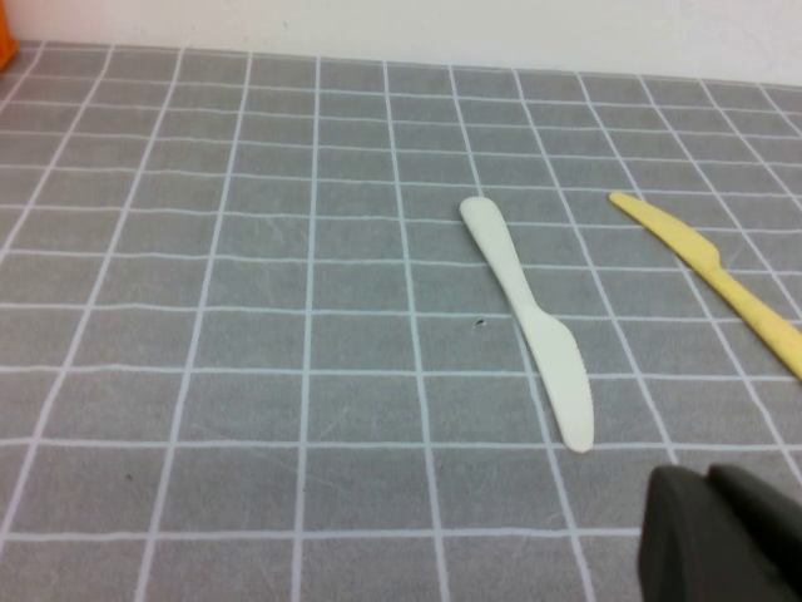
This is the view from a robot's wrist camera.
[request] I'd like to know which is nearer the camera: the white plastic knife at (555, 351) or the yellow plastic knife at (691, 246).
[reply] the white plastic knife
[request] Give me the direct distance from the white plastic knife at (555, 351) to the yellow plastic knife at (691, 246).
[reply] ~0.122 m
